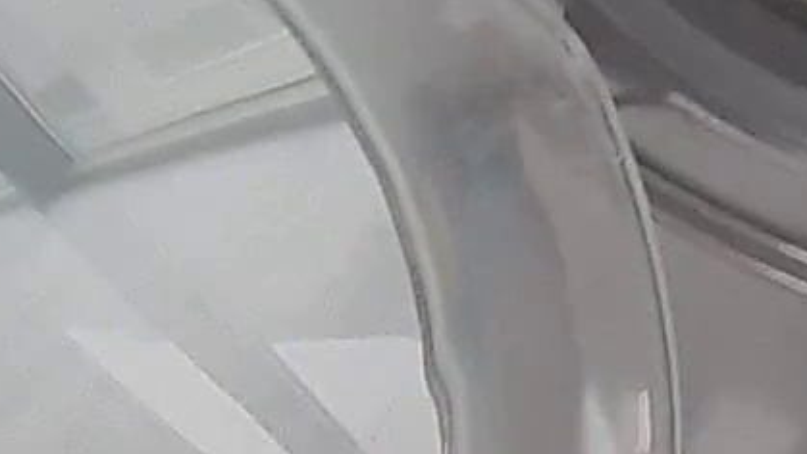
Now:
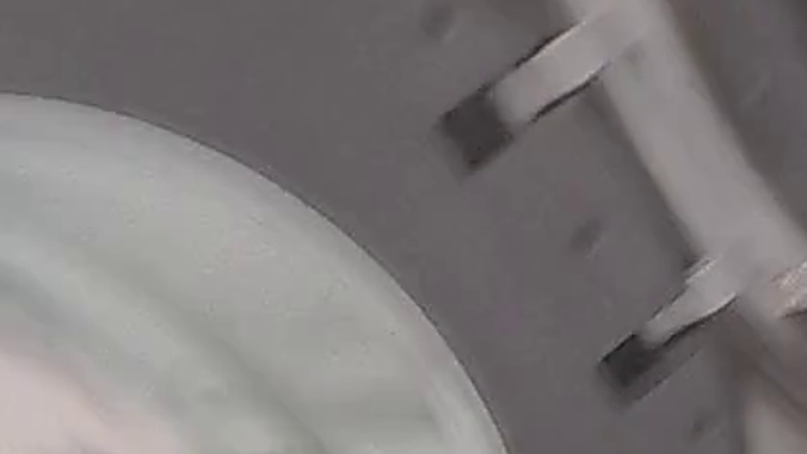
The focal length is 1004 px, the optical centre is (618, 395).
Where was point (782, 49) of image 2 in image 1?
out of view
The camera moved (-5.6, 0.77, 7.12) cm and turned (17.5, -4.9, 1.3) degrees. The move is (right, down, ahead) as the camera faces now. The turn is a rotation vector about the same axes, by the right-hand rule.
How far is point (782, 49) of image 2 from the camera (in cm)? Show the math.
Same point in image 1: out of view, so can't triangulate
Estimated depth ≈ 25.7 cm
